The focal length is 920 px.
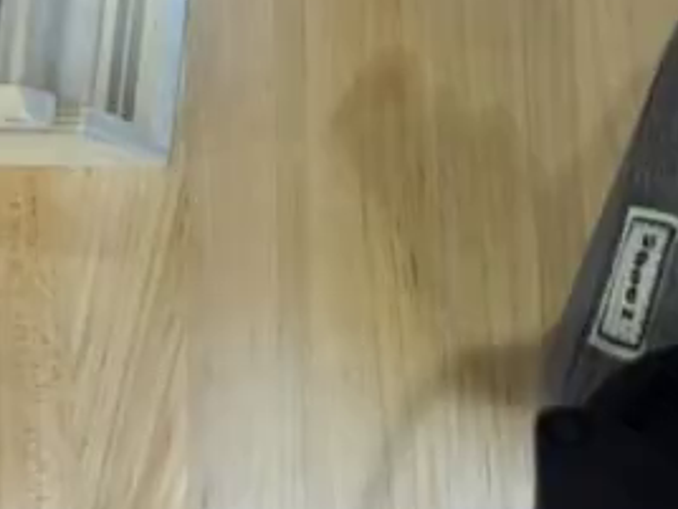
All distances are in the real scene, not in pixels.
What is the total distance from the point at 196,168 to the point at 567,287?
14.1cm

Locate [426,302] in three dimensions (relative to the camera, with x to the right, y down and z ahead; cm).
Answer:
(2.8, 1.5, 29.3)

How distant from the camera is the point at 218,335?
326 millimetres

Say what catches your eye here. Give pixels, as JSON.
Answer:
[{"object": "small white label", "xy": [646, 282]}]

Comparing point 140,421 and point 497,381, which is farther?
point 140,421

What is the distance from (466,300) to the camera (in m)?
0.29

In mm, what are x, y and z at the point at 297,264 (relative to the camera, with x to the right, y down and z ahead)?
(-13, 4, 317)

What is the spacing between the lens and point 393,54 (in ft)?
1.03

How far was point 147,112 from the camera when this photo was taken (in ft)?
1.11

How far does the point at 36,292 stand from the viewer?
36.4 cm

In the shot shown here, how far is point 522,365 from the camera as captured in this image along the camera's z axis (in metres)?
0.28

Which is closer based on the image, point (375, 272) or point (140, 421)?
point (375, 272)

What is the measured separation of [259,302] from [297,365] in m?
0.03

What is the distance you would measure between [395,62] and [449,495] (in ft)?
0.47

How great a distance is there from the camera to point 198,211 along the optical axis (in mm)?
337

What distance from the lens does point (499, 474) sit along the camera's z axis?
0.897 ft

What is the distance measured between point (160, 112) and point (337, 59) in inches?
2.61

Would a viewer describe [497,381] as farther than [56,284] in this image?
No
